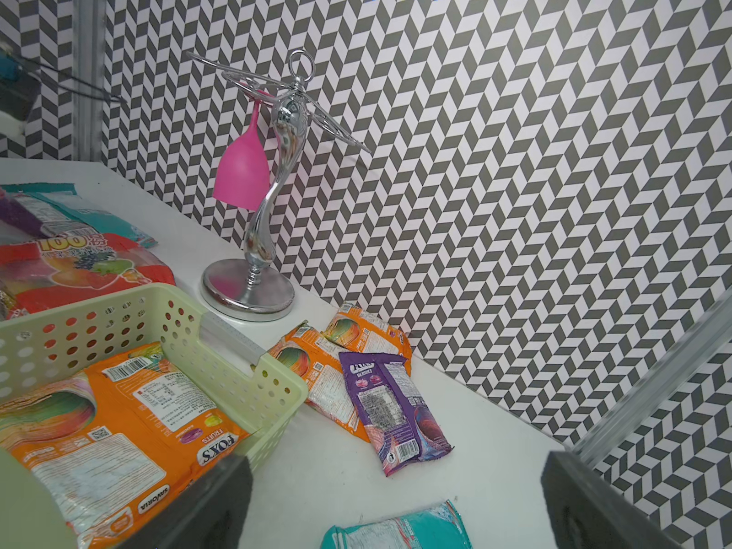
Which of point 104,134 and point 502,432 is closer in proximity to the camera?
point 502,432

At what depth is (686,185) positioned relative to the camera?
1.384 ft

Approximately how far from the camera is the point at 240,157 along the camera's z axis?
52.0 centimetres

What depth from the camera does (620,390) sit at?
20.91 inches

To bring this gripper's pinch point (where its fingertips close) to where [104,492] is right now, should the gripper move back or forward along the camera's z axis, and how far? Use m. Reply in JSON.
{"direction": "forward", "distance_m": 0.137}

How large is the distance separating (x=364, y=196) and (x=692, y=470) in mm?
623

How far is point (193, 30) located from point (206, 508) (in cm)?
71.7

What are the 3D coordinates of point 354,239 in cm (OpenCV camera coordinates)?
(-2.0, -6.3, 59.6)

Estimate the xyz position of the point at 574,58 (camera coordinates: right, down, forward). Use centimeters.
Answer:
(28.6, -27.6, 42.1)

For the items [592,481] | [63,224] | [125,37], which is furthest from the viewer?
[125,37]

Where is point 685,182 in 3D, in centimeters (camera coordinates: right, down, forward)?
(45.0, -12.2, 42.1)

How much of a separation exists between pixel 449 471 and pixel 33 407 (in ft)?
1.49

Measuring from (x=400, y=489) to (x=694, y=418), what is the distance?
455 millimetres

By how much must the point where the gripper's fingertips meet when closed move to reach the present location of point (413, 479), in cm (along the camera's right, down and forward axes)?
(5.4, 19.4, 29.5)

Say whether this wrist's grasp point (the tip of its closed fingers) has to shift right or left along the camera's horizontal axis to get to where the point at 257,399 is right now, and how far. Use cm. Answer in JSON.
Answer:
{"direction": "left", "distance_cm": 12.2}

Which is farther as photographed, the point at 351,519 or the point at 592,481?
the point at 351,519

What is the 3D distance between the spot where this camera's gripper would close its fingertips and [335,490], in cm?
29.9

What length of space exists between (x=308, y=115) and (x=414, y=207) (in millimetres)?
221

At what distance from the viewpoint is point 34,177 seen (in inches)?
23.04

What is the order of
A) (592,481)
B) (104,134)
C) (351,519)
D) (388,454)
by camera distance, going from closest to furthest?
1. (592,481)
2. (351,519)
3. (388,454)
4. (104,134)

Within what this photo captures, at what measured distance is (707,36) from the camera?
0.37 meters

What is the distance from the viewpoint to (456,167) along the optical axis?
510mm

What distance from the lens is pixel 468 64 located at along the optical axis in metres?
0.46

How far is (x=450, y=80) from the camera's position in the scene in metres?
0.47

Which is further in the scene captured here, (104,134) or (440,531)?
(104,134)

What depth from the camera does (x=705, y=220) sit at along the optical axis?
427 mm

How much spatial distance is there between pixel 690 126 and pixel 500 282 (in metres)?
0.31
